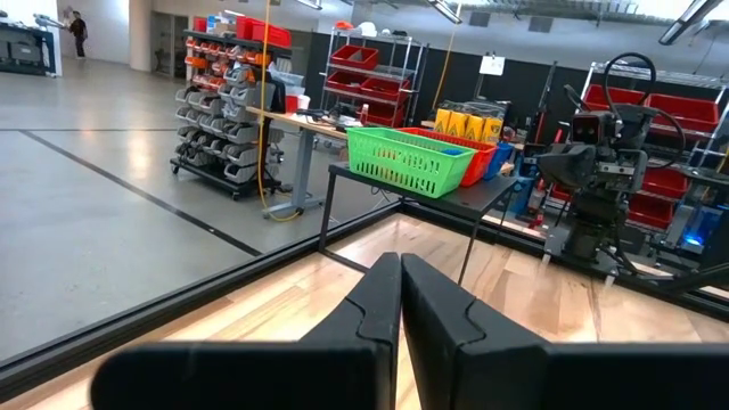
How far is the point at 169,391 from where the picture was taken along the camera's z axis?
3.5cm

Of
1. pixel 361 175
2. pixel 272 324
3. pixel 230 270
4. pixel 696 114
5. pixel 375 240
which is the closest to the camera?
pixel 272 324

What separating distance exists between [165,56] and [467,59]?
4.454m

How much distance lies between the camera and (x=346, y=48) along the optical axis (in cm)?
489.8

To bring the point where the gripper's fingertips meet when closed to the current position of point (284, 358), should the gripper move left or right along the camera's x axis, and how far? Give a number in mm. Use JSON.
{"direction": "left", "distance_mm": 18}

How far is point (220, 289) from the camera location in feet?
1.340

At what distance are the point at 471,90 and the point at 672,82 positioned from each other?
208.7 cm

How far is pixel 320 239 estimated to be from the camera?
55.5 cm

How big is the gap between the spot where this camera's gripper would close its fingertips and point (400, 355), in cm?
29.3

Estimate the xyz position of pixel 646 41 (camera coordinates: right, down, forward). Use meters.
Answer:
(3.109, -1.860, 4.068)

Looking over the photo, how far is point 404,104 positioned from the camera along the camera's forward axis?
16.592 ft

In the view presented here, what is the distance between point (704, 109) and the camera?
3329 mm

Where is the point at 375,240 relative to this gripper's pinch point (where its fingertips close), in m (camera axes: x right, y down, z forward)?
(0.003, 0.037, 0.532)

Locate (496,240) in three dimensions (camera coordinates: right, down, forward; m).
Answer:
(0.258, 0.065, 0.741)

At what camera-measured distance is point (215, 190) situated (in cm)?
313.8

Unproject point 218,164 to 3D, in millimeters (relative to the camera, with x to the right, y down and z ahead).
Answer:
(-1283, -376, 3160)

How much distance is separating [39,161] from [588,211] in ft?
12.700

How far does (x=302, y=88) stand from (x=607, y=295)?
2592mm

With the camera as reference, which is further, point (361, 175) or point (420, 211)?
point (420, 211)

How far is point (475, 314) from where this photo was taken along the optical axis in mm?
67

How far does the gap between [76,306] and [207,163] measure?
6.033 ft

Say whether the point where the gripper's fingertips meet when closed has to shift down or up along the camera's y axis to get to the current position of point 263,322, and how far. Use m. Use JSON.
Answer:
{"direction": "down", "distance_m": 0.100}

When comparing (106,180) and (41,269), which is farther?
(106,180)

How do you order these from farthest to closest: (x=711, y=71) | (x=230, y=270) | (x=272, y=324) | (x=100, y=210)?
(x=711, y=71) → (x=100, y=210) → (x=230, y=270) → (x=272, y=324)

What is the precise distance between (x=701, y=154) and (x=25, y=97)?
7077 mm

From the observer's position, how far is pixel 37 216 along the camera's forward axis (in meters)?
2.135

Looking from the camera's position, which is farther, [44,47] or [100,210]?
[44,47]
